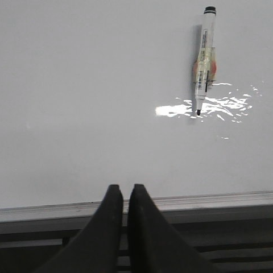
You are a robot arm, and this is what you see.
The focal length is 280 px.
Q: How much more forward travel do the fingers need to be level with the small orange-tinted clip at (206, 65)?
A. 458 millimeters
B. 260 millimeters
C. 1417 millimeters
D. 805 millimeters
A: B. 260 millimeters
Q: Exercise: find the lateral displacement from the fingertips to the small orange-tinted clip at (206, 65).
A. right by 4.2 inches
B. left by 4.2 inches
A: A. right by 4.2 inches
